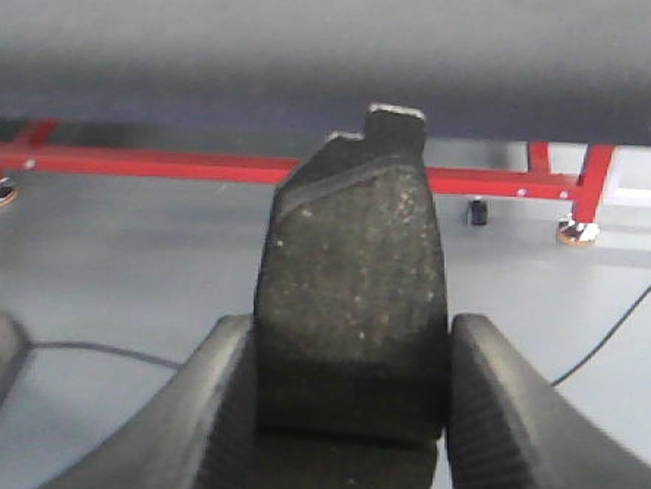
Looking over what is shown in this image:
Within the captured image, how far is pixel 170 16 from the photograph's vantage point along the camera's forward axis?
620 mm

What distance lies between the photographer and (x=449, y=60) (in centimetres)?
56.6

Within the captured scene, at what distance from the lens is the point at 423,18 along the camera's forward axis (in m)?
0.602

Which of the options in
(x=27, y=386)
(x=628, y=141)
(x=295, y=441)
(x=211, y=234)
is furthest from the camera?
(x=211, y=234)

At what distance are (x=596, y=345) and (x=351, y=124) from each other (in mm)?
1018

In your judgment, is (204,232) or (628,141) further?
(204,232)

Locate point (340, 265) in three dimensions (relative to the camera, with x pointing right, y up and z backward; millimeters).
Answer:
(3, -4, -129)

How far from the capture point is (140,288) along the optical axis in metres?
1.564

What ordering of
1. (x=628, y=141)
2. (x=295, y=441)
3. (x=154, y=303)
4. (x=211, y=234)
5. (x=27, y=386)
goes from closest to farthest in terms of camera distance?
(x=295, y=441) → (x=628, y=141) → (x=27, y=386) → (x=154, y=303) → (x=211, y=234)

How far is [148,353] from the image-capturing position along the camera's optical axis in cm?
144.7

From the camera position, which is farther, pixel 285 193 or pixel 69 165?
pixel 69 165

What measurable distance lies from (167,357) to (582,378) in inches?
31.13

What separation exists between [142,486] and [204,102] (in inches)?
21.49

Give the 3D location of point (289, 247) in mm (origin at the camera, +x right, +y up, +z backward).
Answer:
(-6, 0, -130)

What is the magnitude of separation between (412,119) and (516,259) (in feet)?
4.899

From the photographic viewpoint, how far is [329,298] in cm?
12.8

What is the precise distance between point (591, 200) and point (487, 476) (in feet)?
5.060

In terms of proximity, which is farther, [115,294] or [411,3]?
[115,294]

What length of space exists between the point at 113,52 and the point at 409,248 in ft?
1.738

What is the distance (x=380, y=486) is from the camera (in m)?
0.128

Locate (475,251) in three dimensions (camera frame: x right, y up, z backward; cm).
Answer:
(33.4, -1.6, -160.6)

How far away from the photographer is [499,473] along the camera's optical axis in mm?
90

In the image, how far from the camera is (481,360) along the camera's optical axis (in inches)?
4.20
